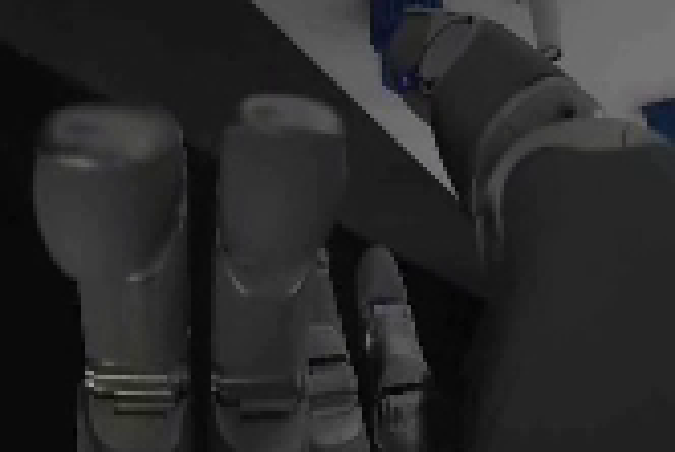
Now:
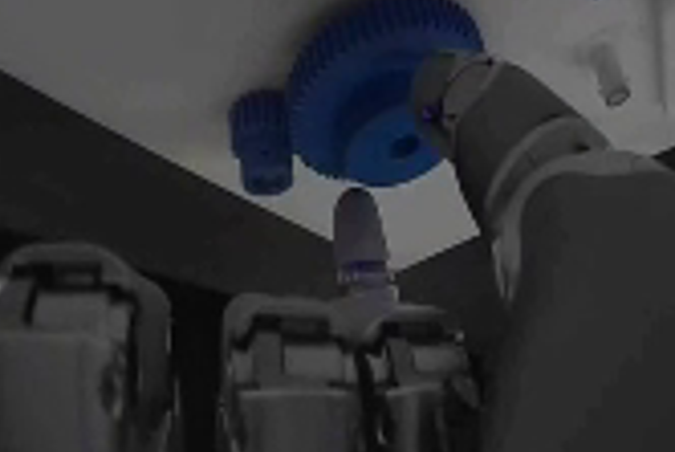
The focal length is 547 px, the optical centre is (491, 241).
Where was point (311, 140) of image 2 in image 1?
hidden
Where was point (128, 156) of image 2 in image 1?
[239, 23]
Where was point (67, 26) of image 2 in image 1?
out of view
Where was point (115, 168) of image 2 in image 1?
[220, 34]
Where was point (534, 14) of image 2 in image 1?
out of view
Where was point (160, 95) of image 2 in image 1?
out of view
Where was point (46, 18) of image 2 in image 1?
out of view
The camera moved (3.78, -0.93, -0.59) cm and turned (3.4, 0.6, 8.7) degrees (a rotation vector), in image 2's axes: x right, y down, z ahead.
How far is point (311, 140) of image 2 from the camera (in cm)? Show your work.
Same point in image 1: hidden, so can't triangulate
Estimated depth ≈ 15.3 cm
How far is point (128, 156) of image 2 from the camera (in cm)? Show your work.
Same point in image 1: (239, 23)
Lens distortion: too large to triangulate
Estimated depth ≈ 16.2 cm
